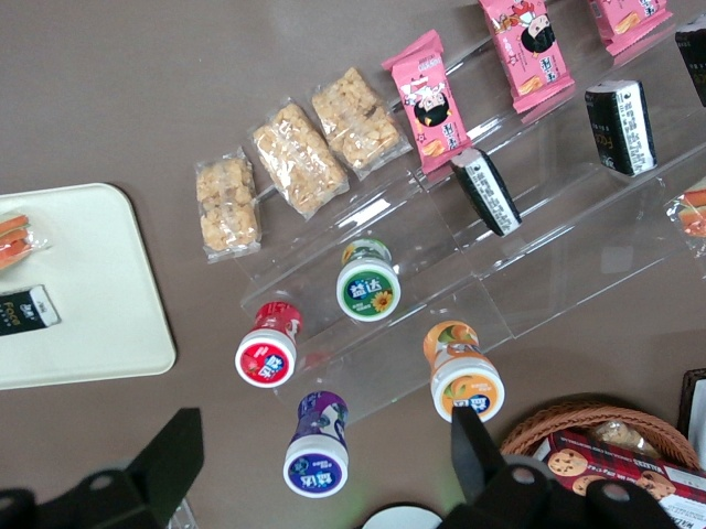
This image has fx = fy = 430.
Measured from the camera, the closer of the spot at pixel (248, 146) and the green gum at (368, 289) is the green gum at (368, 289).
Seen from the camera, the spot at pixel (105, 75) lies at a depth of 47 cm.
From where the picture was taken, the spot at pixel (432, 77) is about 40 cm away.
